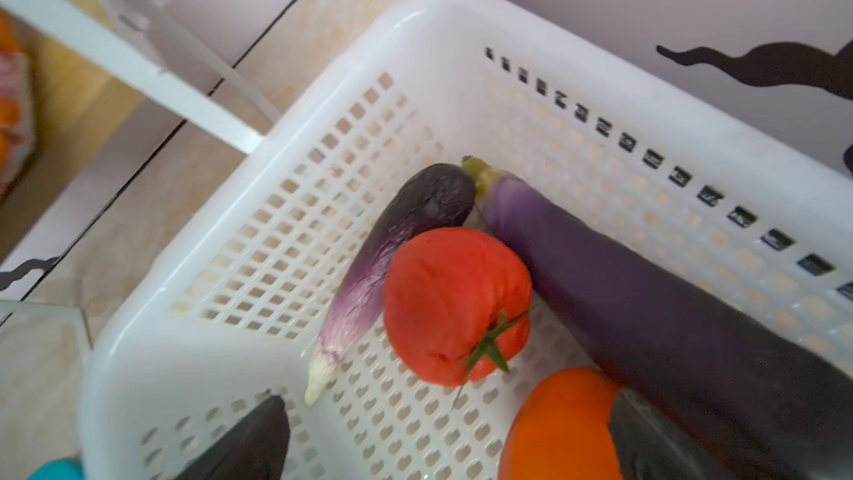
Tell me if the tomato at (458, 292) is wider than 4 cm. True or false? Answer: true
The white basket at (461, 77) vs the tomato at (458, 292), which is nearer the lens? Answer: tomato
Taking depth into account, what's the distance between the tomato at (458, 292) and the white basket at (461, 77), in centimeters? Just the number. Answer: 11.0
